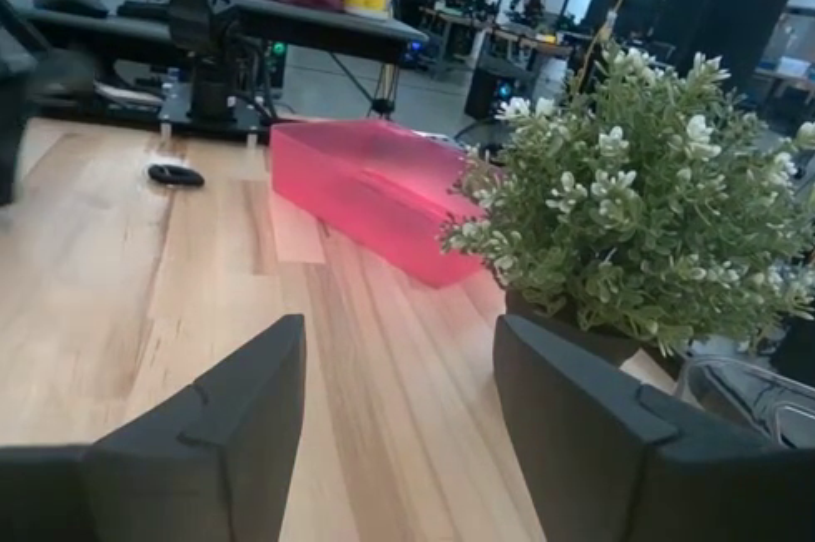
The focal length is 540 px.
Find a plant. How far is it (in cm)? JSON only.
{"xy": [646, 228], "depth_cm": 23.2}
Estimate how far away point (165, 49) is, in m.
0.989
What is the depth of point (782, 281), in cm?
25.7
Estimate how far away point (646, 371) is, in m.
0.415
